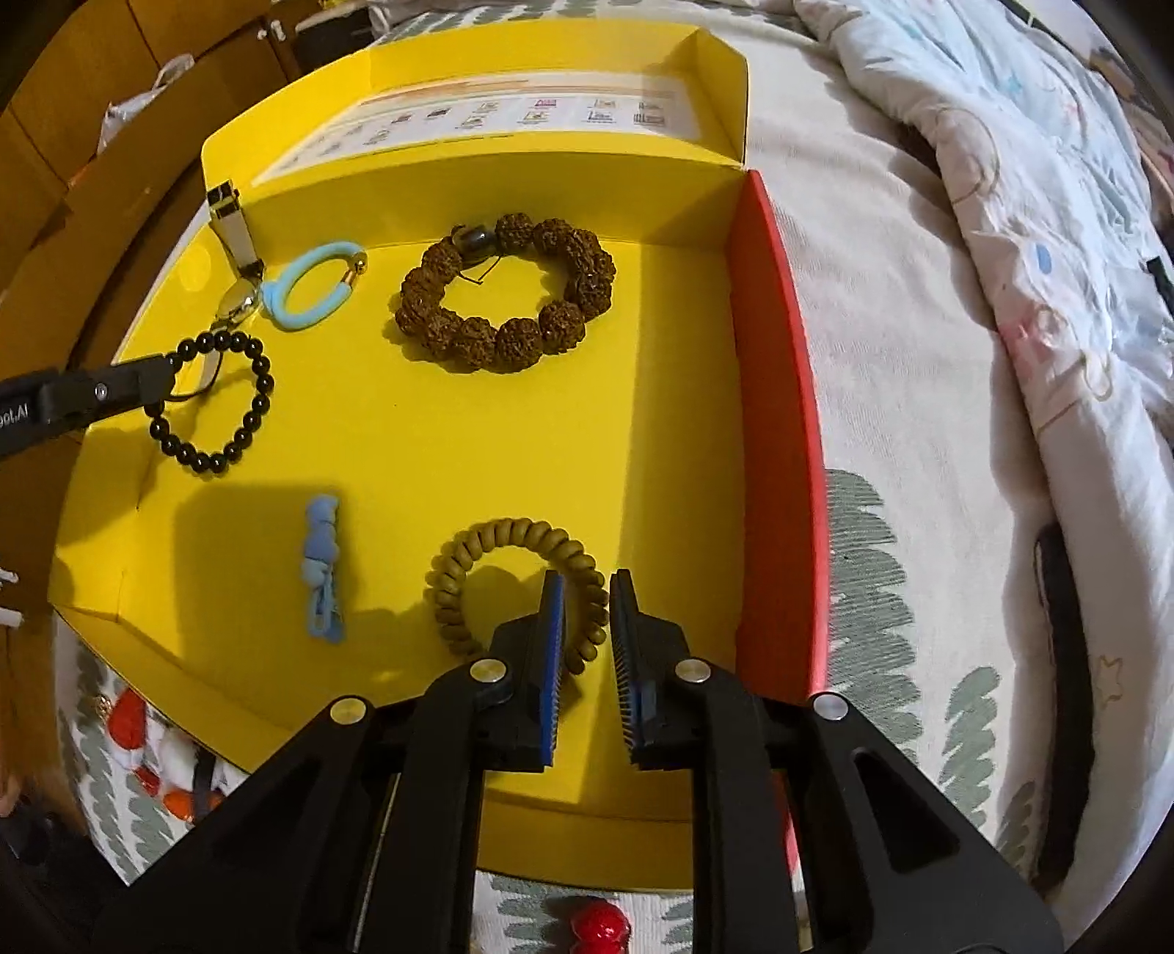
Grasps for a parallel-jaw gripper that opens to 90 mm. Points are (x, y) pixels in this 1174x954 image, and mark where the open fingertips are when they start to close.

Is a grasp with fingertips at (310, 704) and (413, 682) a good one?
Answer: No

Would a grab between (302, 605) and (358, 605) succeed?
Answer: Yes

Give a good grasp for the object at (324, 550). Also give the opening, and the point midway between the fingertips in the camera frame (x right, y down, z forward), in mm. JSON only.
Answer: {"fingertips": [[294, 575], [372, 558]], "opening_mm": 37, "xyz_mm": [-92, 35, 148]}

